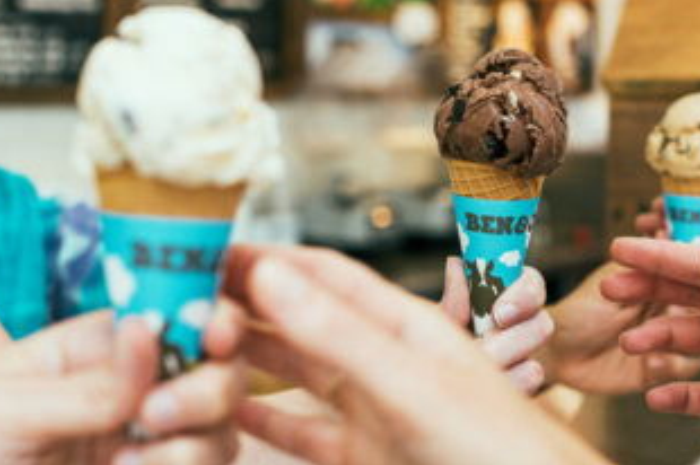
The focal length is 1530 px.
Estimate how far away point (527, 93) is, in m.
0.809
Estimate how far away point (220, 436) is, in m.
0.601
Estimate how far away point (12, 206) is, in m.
1.129
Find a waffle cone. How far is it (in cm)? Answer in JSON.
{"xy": [163, 197], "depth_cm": 61.9}
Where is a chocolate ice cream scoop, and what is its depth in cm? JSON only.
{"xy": [504, 116], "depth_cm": 79.7}
